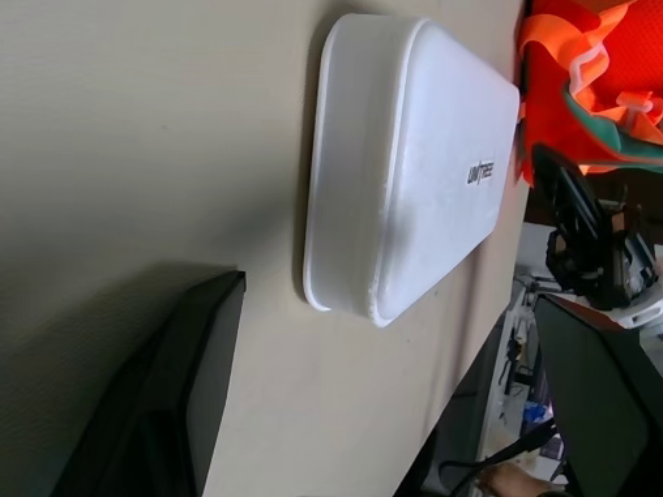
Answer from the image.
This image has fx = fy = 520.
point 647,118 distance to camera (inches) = 16.8
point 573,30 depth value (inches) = 15.7
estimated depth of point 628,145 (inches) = 17.3
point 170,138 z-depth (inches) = 4.2
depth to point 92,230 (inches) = 3.7
